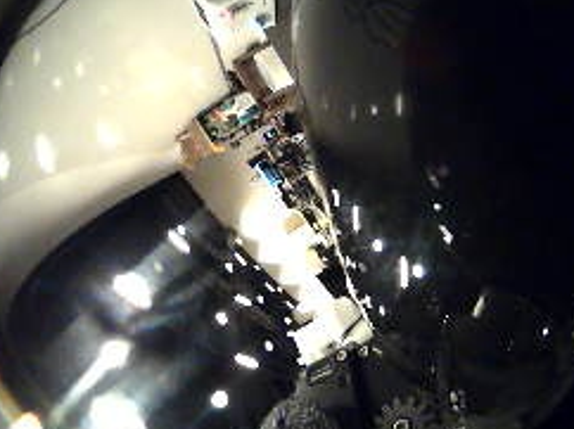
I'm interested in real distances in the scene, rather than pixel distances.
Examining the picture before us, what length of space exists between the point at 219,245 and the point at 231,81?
4753 mm

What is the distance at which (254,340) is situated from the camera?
4117mm

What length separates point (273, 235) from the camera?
19.570 ft

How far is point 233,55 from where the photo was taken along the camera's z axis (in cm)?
96.7

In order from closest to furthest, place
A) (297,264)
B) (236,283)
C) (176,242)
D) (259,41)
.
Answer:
(259,41)
(176,242)
(236,283)
(297,264)

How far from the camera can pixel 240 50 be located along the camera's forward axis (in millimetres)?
950

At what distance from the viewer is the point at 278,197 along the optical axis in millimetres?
5496

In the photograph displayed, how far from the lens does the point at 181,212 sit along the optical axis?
14.470 ft

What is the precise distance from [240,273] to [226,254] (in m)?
0.71

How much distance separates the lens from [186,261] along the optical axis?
3.75 metres

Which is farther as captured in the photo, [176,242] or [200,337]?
[176,242]

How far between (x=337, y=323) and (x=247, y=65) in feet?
4.83

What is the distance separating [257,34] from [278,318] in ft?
21.95

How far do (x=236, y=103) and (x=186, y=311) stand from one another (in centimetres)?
362.0

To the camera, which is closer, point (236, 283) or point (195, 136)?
point (195, 136)

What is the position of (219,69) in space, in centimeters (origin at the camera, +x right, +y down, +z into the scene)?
(-55.4, -109.2, 108.7)

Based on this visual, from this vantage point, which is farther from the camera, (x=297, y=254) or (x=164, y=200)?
(x=297, y=254)

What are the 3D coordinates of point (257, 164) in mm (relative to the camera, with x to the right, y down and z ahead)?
(-777, -1265, 4514)

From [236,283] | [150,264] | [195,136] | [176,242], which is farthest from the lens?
[236,283]

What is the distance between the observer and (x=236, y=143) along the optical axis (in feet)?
11.66

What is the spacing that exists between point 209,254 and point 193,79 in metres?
4.34

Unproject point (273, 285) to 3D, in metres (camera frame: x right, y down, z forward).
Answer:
(-0.502, 2.603, 6.442)

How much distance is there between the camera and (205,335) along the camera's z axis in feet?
9.91
